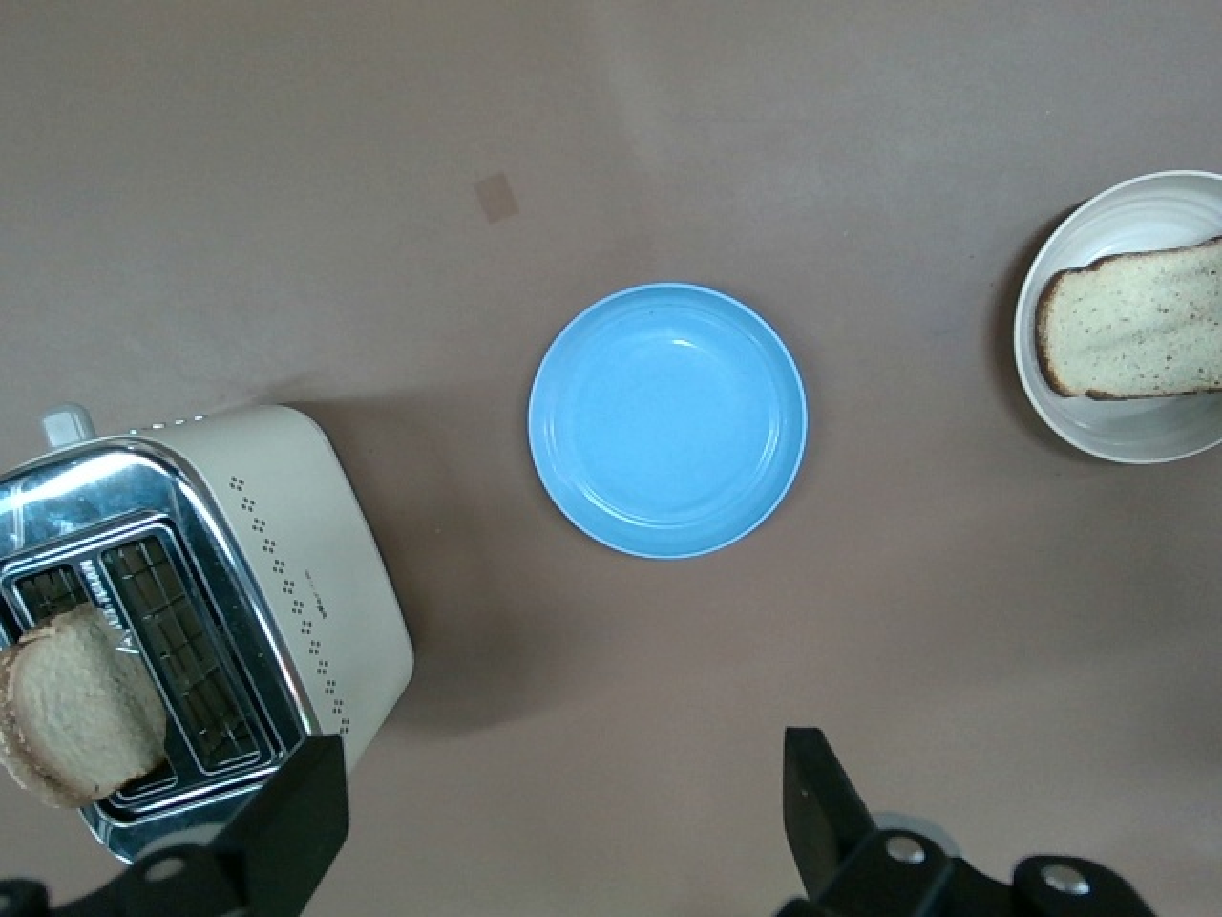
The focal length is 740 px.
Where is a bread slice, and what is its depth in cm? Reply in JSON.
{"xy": [1131, 323], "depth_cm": 51.0}
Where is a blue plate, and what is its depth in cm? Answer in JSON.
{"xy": [669, 400], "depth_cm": 54.1}
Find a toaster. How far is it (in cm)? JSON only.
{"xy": [214, 533], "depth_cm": 38.9}
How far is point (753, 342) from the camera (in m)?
0.526
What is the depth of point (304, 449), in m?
0.506
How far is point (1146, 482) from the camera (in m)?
0.549
